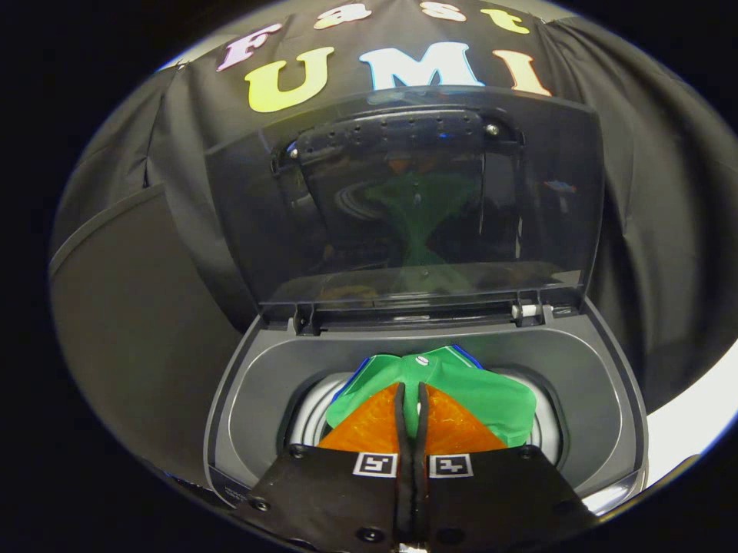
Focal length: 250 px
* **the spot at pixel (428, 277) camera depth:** 21.7 cm
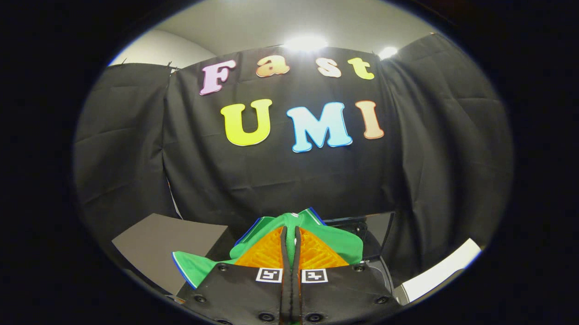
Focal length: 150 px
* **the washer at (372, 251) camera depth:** 32.1 cm
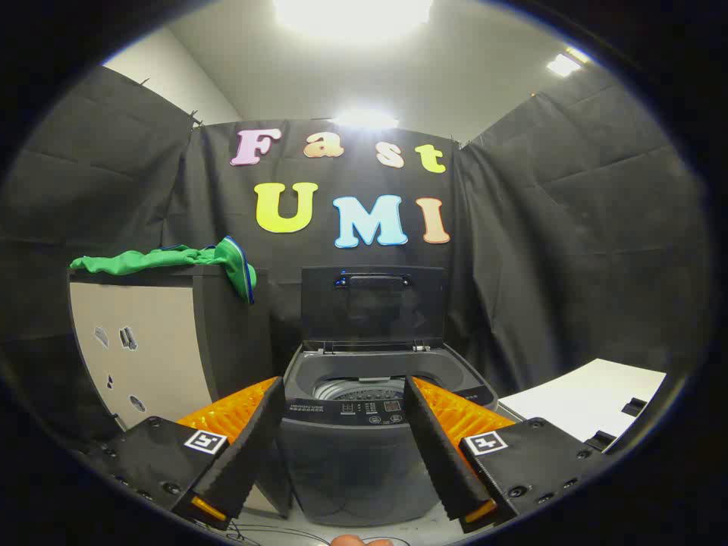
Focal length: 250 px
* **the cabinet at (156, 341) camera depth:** 23.6 cm
